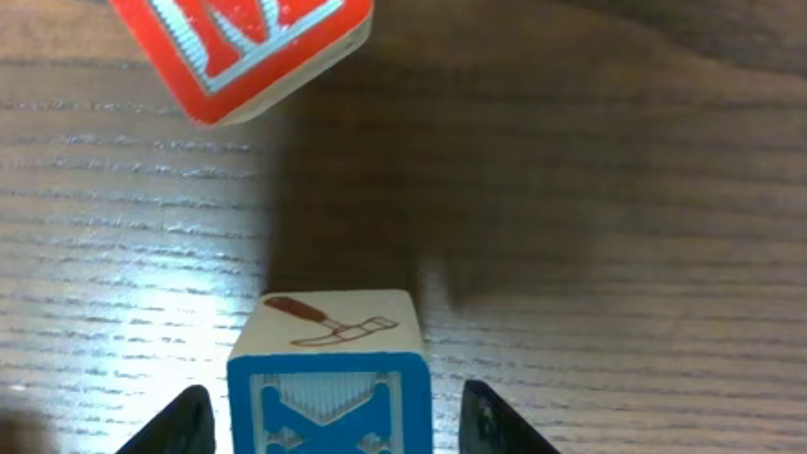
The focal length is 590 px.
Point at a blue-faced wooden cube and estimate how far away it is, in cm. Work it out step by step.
Pixel: (325, 367)
Edges: (232, 410), (431, 405)
Size in pixels = sqrt((431 - 232)^2 + (410 - 405)^2) = 199 px
True size: about 2.8 cm
Depth = focal length * true size / size in pixels = 590 * 2.8 / 199 = 8.3 cm
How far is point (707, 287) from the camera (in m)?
0.112
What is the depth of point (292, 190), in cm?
11.4
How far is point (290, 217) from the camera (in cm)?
11.4
